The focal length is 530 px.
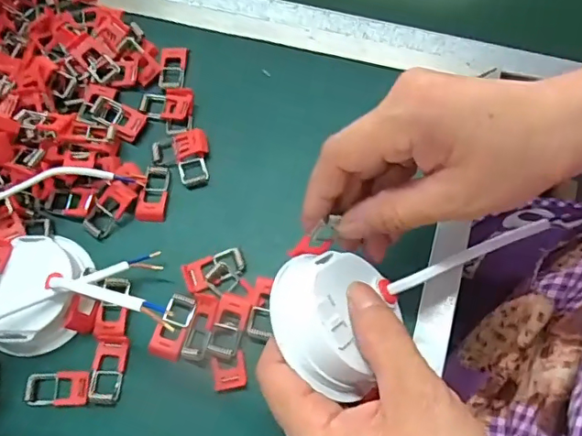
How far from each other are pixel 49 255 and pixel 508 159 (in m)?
0.26

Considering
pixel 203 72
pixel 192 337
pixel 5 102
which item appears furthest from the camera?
pixel 203 72

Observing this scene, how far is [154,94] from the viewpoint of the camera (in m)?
0.36

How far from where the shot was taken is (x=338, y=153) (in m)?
0.23

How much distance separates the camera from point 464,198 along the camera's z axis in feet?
0.73

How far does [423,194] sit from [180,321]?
16.3 cm

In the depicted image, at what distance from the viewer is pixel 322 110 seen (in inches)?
14.15

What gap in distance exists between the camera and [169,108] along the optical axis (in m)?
0.36

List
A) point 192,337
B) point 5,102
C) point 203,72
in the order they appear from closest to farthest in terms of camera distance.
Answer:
1. point 192,337
2. point 5,102
3. point 203,72

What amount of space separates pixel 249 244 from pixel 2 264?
144 mm

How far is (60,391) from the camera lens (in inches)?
11.78

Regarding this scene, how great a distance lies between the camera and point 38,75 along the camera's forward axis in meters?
0.35

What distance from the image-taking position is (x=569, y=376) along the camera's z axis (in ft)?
0.95

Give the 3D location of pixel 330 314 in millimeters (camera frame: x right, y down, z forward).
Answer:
(17, 42, 227)

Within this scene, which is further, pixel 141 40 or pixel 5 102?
pixel 141 40

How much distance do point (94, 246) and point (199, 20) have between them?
0.604 ft

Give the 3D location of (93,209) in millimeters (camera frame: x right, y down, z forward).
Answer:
(-125, -5, 333)

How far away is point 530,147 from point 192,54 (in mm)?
251

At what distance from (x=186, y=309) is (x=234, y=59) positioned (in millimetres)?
183

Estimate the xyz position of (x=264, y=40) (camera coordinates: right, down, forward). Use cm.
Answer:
(-1.9, -12.8, 38.1)

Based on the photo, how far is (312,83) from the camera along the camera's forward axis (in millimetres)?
368

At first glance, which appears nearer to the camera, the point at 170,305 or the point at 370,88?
the point at 170,305

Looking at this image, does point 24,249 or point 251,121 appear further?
point 251,121
